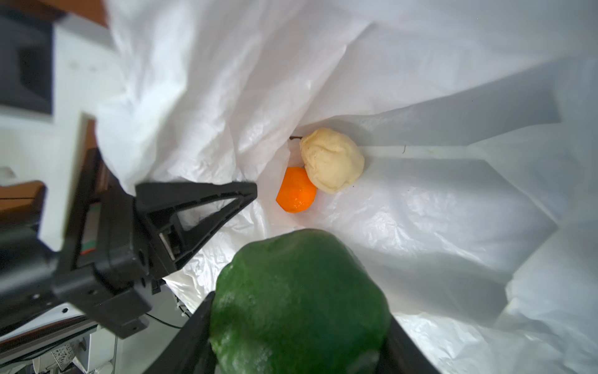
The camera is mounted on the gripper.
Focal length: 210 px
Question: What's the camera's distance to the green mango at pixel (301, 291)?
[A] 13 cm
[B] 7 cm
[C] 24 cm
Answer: [B] 7 cm

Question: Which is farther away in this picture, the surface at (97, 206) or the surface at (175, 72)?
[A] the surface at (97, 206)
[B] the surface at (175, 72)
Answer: [A] the surface at (97, 206)

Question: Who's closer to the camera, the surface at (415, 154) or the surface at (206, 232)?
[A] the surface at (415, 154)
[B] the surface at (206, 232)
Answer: [B] the surface at (206, 232)

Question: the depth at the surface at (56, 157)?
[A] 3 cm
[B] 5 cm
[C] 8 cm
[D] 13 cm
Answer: [C] 8 cm

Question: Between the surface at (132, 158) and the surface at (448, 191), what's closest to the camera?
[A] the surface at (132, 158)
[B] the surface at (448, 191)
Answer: [A] the surface at (132, 158)

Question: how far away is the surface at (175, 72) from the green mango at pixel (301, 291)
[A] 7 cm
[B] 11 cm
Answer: [A] 7 cm

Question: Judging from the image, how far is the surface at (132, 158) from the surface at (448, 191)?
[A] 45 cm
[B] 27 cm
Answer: [B] 27 cm

